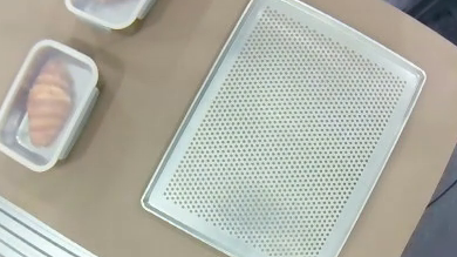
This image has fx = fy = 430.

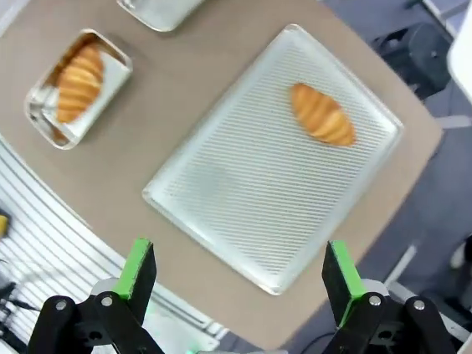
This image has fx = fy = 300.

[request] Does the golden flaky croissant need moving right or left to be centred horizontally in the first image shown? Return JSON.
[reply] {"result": "right"}
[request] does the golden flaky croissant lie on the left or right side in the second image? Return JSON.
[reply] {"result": "right"}
